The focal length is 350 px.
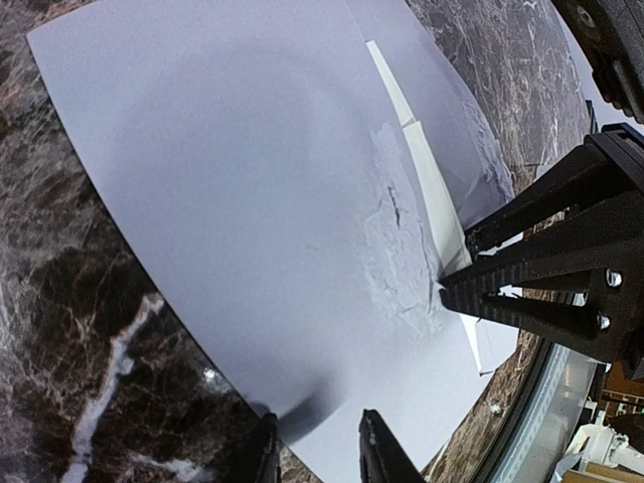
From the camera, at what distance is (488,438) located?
19.5 centimetres

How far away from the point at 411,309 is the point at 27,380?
123mm

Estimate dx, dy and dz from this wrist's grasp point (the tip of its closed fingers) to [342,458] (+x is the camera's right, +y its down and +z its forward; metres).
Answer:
(0.008, 0.025, 0.017)

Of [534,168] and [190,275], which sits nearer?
[190,275]

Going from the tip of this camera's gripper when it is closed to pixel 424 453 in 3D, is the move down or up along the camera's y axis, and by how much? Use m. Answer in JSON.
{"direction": "down", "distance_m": 0.048}

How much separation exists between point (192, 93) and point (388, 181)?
0.228 feet

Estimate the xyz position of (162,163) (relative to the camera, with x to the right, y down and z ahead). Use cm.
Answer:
(-3.5, -1.8, 7.3)

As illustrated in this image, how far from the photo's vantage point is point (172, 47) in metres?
0.072

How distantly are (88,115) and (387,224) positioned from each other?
0.095 meters

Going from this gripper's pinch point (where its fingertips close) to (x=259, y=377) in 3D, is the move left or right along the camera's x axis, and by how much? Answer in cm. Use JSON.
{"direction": "left", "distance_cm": 1.7}

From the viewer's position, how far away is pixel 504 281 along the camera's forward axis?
108 millimetres

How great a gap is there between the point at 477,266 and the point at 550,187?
41mm

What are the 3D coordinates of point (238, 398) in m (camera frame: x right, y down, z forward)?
(-0.021, 0.043, 0.088)

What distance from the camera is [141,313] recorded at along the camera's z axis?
73mm

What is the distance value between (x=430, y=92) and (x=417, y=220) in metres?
0.056

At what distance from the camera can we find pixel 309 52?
9.6 centimetres

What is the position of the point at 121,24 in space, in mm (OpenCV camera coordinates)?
(-47, -53, 64)

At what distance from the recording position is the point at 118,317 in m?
0.070

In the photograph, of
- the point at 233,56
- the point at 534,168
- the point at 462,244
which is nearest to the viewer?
the point at 233,56

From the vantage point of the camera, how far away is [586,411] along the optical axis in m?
0.511

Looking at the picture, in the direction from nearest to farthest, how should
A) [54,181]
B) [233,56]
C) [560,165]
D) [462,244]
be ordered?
[54,181], [233,56], [560,165], [462,244]

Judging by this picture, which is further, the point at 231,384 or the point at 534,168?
the point at 534,168

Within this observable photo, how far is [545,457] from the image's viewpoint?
1.098 feet

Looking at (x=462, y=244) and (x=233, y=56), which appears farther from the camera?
(x=462, y=244)

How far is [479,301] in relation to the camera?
120 mm

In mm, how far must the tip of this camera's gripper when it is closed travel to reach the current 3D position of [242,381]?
28
